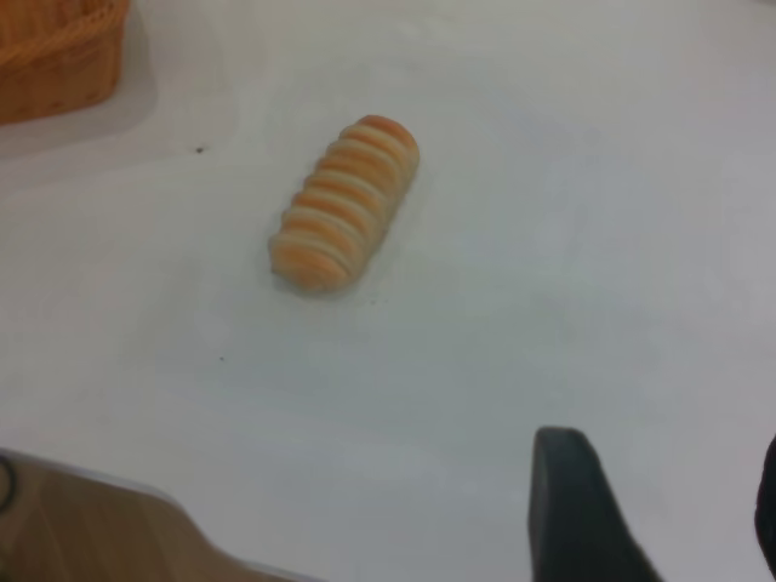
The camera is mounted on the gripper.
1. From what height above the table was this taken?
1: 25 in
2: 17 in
2
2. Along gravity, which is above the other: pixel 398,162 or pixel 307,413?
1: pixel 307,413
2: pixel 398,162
2
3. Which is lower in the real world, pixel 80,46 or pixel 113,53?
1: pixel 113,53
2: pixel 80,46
1
